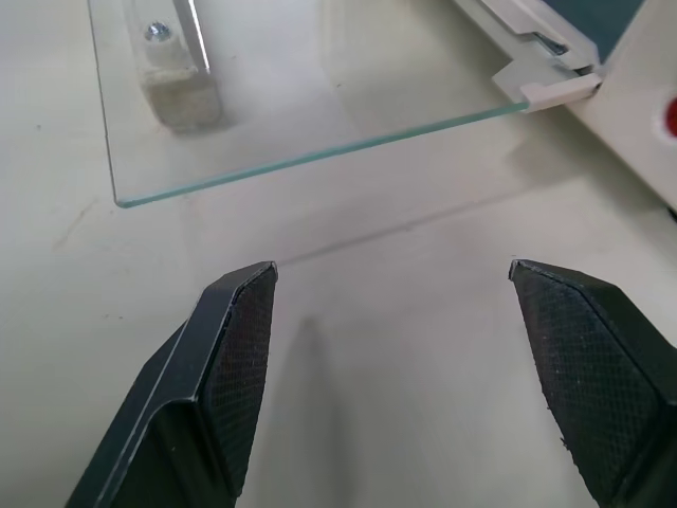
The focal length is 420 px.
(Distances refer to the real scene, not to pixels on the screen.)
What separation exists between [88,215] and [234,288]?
9.2 centimetres

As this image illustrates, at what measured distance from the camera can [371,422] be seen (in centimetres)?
10.7

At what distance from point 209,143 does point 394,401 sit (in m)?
0.113

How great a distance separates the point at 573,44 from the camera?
133 mm

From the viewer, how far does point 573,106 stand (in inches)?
5.53

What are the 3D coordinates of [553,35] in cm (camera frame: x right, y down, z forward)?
(7.3, -7.2, 13.8)

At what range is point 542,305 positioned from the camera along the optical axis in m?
0.088

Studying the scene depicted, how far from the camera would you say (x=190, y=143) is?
157 millimetres

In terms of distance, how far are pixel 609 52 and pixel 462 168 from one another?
0.182 ft

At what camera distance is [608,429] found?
0.066m

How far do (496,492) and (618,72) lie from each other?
121 millimetres

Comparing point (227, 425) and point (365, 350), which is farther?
point (365, 350)

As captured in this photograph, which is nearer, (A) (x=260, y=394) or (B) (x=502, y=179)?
(A) (x=260, y=394)

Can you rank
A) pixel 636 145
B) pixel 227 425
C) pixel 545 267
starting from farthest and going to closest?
pixel 636 145, pixel 545 267, pixel 227 425

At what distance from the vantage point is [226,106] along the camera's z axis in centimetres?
16.9

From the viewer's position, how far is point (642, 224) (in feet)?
0.467

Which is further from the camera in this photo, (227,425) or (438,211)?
(438,211)

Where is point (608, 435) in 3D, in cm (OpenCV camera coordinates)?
(4.4, 2.9, 6.6)

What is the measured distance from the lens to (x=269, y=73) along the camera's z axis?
0.605ft

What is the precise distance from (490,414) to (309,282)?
6.2 centimetres

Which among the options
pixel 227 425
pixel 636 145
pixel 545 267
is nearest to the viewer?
pixel 227 425

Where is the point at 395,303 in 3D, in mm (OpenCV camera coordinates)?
(19, 15, 126)

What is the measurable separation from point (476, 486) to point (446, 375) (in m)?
0.027
